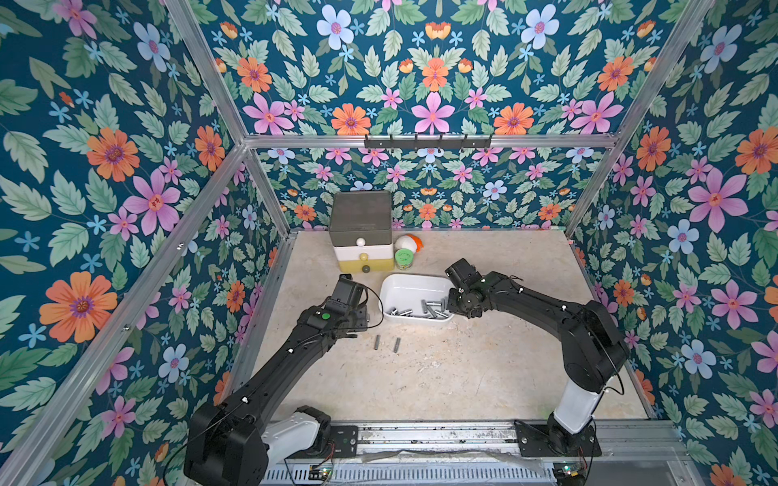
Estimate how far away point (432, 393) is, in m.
0.830
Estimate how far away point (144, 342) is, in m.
0.630
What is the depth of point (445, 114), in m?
0.898
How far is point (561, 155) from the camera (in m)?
1.009
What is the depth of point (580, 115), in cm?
90.1
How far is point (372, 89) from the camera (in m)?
0.840
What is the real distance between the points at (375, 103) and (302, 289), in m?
0.658
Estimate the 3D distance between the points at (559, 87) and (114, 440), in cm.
131.8
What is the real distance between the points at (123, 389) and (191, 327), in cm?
20.2
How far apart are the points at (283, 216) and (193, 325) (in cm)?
55.3
